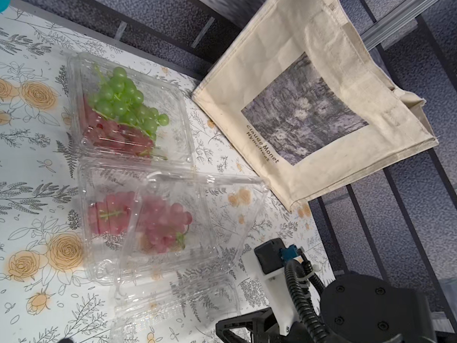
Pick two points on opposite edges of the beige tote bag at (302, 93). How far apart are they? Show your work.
True span: about 34.6 cm
Edges: (247, 25), (368, 174)
Span in the image = sqrt((368 - 247)^2 + (174 - 25)^2) = 192 px
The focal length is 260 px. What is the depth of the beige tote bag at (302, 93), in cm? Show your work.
Depth = focal length * true span / span in the image = 260 * 34.6 / 192 = 46.9 cm
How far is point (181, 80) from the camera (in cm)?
53.7
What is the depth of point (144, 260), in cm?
34.6
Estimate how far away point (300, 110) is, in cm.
45.5
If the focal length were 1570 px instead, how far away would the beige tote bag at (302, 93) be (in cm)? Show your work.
Depth = focal length * true span / span in the image = 1570 * 34.6 / 192 = 282.9 cm
